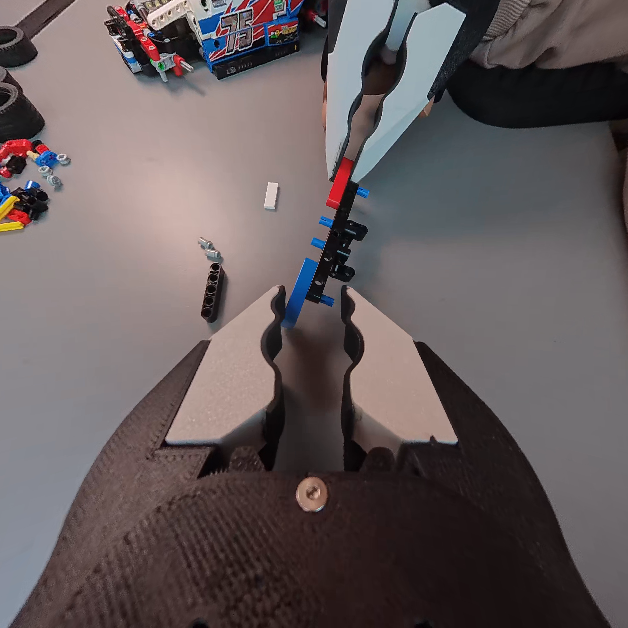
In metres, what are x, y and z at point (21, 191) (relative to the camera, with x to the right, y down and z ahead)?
(-0.212, -0.089, 0.191)

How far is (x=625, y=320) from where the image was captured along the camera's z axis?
169 mm

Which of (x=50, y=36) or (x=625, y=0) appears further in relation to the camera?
(x=50, y=36)

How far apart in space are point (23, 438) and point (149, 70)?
318 millimetres

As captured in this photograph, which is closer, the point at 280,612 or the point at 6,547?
the point at 280,612

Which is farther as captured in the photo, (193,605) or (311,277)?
(311,277)

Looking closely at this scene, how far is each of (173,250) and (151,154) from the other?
101mm

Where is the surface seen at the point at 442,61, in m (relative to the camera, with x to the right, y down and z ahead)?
(0.073, -0.143, 0.148)

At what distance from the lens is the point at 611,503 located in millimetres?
131

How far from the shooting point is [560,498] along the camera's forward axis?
13.2cm

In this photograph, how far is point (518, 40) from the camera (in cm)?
20.9

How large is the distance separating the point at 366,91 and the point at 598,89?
0.21m

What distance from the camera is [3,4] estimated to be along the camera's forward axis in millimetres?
301

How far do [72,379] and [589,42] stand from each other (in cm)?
43.3

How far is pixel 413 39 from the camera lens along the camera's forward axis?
146 millimetres

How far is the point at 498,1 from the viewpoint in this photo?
14.0cm

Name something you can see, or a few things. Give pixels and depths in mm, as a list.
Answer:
- table (136, 305): 167 mm

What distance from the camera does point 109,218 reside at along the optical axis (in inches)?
7.56
